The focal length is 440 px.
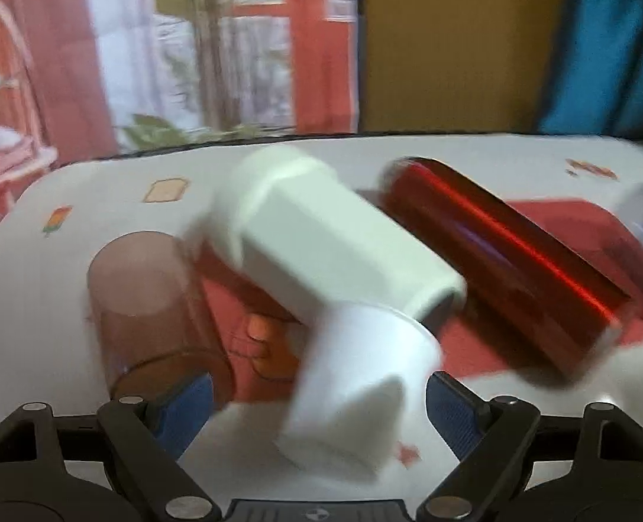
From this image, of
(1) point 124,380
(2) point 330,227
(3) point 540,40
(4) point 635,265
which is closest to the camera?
(1) point 124,380

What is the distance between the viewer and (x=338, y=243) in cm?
21.6

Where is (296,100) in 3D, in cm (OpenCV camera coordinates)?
(-3.9, -25.5, 66.9)

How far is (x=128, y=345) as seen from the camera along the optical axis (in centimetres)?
18.4

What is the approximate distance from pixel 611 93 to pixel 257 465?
0.60 m

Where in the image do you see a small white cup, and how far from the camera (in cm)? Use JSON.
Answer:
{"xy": [356, 381], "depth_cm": 15.1}

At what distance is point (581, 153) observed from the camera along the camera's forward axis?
0.47m

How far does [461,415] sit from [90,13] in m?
0.66

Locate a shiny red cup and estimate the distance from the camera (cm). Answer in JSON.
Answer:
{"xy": [504, 263], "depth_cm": 24.4}

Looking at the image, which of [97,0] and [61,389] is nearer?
[61,389]

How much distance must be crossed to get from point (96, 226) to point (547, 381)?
0.38 metres

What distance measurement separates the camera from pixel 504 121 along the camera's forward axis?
565 millimetres

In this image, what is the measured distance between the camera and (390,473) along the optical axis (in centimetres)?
19.5

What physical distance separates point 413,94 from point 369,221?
482 mm

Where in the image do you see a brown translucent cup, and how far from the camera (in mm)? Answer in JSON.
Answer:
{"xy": [148, 304], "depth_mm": 201}

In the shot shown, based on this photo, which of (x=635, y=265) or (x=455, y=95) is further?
(x=455, y=95)

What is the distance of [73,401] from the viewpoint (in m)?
0.22

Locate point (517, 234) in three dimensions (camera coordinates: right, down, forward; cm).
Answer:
(11.9, -1.6, 25.1)

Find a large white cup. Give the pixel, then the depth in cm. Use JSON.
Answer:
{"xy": [333, 239], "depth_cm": 21.7}

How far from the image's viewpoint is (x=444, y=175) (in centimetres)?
29.8

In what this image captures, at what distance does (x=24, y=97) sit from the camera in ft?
1.76
